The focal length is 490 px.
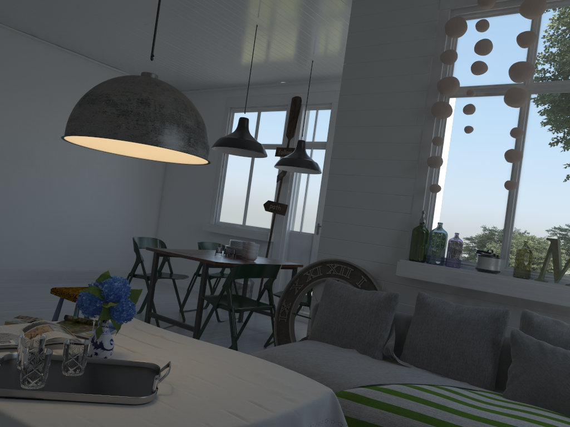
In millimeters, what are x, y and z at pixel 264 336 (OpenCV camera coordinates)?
(-246, 1386, 5985)

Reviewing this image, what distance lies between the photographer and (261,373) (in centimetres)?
213

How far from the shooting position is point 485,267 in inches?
141

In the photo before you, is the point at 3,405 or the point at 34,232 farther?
the point at 34,232

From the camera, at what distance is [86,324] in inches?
99.1

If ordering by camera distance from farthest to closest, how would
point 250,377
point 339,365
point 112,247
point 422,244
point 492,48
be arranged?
point 112,247
point 422,244
point 492,48
point 339,365
point 250,377

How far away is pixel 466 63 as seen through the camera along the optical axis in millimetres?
4004

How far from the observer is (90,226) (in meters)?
8.48

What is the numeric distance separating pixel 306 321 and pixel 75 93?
5.21 meters

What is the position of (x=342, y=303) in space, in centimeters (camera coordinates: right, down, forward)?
(43, 61, 371)

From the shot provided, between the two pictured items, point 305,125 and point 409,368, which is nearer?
point 409,368

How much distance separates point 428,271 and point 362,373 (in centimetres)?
115

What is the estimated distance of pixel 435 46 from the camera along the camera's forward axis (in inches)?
161

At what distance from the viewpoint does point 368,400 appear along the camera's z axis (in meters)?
2.72

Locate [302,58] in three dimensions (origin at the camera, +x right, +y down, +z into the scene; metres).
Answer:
(0.24, -2.25, 6.74)

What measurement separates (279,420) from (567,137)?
301 cm

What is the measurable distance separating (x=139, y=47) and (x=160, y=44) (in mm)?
445

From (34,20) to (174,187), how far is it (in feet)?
12.0

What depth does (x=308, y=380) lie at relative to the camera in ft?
7.04

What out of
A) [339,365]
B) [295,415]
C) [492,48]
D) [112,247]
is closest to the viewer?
[295,415]

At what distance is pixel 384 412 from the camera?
2619 mm

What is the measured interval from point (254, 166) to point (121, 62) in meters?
2.78

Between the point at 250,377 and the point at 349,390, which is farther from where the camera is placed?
the point at 349,390
